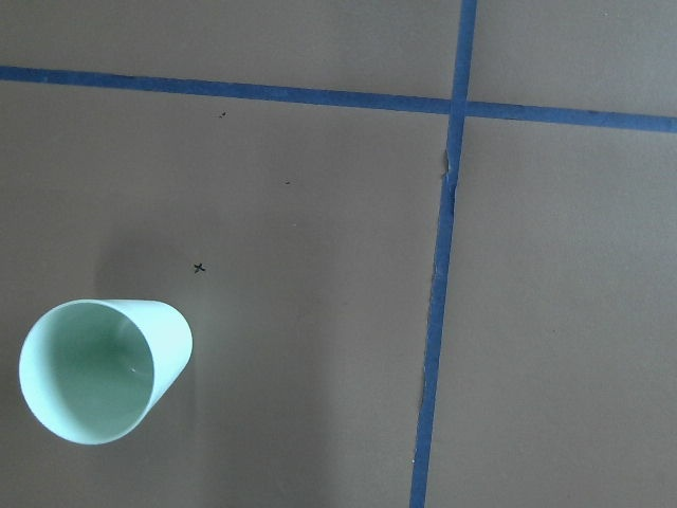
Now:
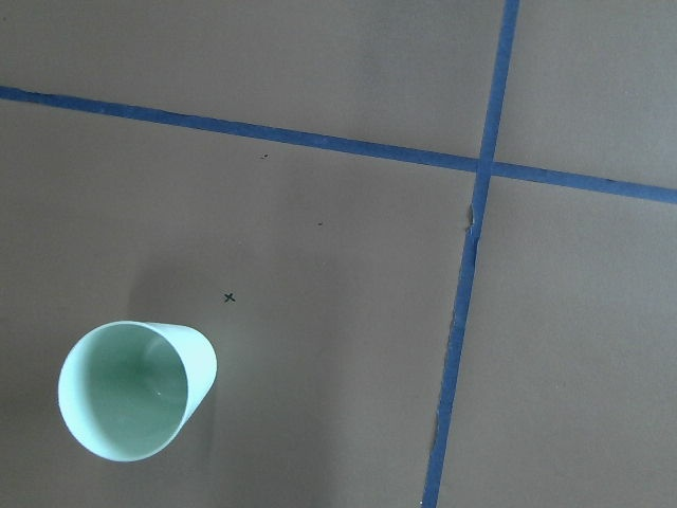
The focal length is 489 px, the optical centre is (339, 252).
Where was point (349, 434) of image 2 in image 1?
[335, 398]
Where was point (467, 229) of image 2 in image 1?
[443, 176]
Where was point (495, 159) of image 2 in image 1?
[469, 98]
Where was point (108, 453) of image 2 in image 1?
[78, 437]
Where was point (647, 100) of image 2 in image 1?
[629, 21]
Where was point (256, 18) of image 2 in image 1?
out of view
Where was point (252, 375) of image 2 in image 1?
[230, 346]
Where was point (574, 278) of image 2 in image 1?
[559, 220]
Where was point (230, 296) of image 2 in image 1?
[199, 267]
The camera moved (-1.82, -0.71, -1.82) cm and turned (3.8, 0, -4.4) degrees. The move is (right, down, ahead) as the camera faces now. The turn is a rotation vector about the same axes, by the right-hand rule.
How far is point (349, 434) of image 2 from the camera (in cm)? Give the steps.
Same point in image 1: (335, 398)
Lens distortion: small
Corrected for the turn = (335, 398) rotated by (-3.8, 0, 4.4) degrees = (322, 433)
Shift in x = 322 - 349 = -27 px
Pixels from centre = 322 - 339 = -17 px
Depth = (focal length * move right - pixels from centre * move ahead) / shift = (489 * (-1.82) - (-17) * (-1.82)) / (-27) = (-889.98 - 30.94) / (-27) = -920.92 / (-27) = 34.1 cm
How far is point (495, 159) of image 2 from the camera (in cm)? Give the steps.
Same point in image 1: (469, 98)
Lens distortion: small
Corrected for the turn = (469, 98) rotated by (-3.8, 0, 4.4) degrees = (477, 143)
Shift in x = 477 - 495 = -18 px
Pixels from centre = 477 - 339 = 138 px
Depth = (focal length * move right - pixels from centre * move ahead) / shift = (489 * (-1.82) - 138 * (-1.82)) / (-18) = (-889.98 - (-251.16)) / (-18) = -638.82 / (-18) = 35.5 cm
